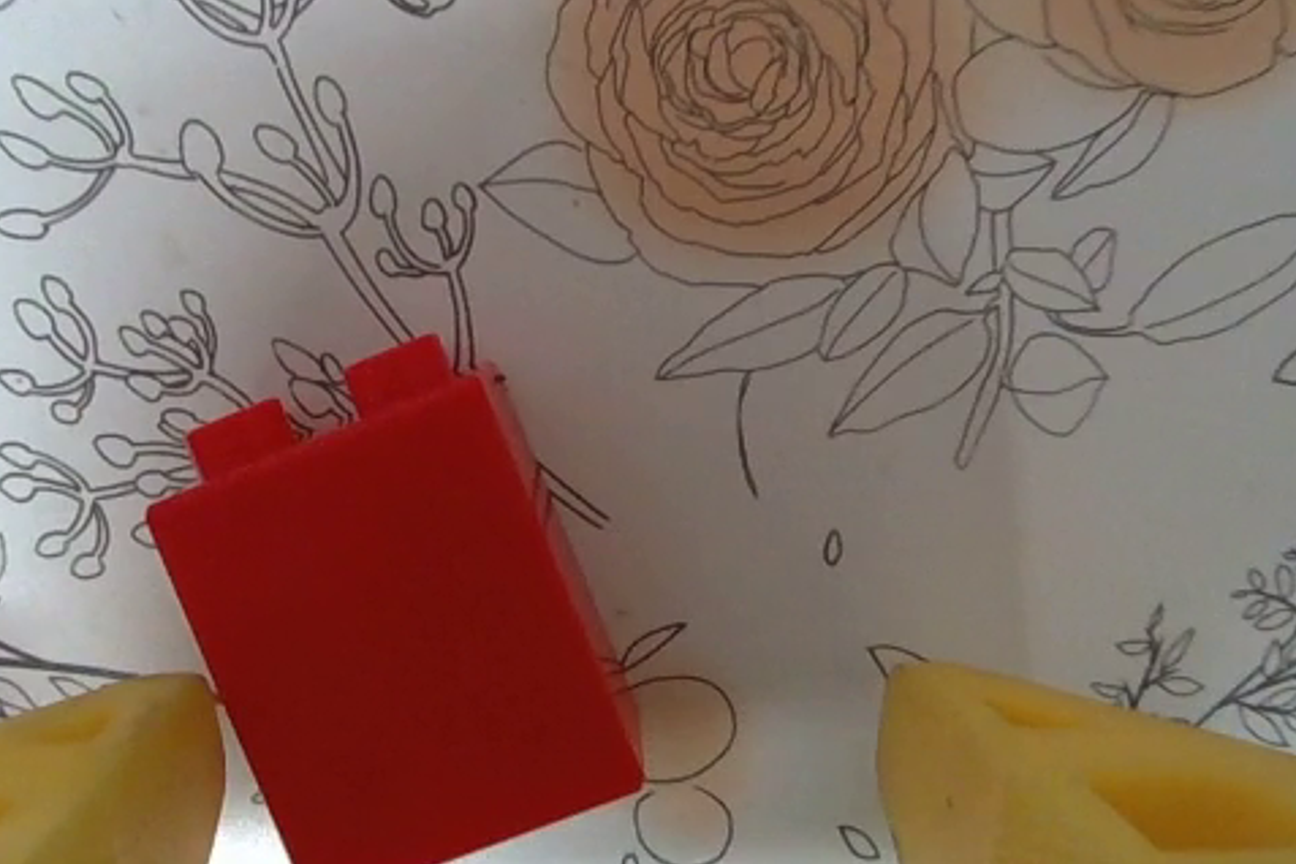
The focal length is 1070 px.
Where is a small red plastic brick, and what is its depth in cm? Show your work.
Position in the image: (376, 571)
Edges: (318, 435), (485, 842)
Apparent span = sqrt((485 - 318)**2 + (842 - 435)**2) = 440 px
Real span ~ 3.6 cm
Distance from the camera = focal length * real span / apparent span = 1070 * 3.6 / 440 = 8.8 cm
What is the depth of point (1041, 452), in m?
0.101
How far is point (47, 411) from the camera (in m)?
0.106
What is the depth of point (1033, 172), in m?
0.100
